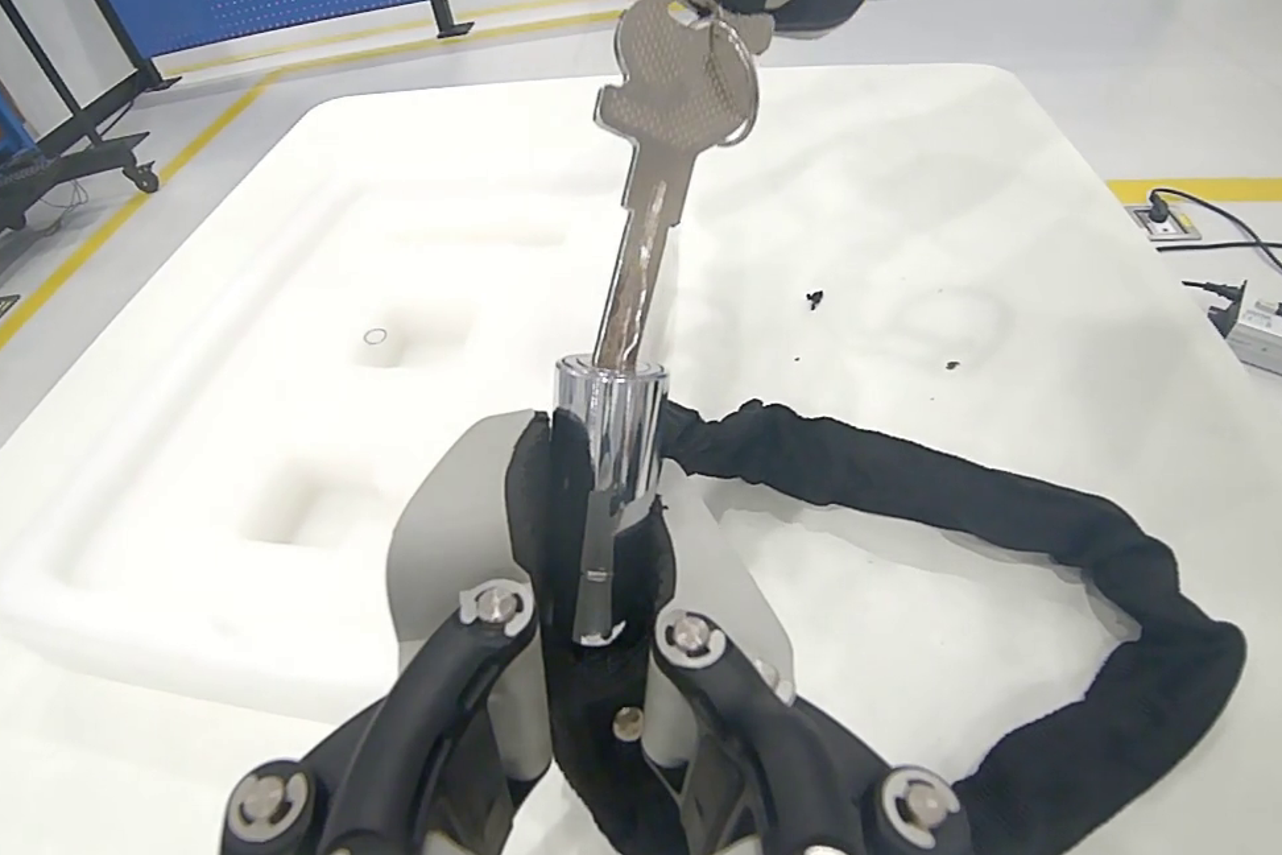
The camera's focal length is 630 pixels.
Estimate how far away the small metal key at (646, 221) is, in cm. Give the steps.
Actual size ≈ 5.7 cm
Edges: (608, 369), (699, 23)
Size in the image = √((699 − 608)² + (369 − 23)²) = 358 px
Depth = focal length × actual size / size in the image = 630 × 5.7 / 358 = 10.0 cm
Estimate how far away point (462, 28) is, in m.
2.65
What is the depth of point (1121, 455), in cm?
24.2
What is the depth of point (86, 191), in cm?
220.4
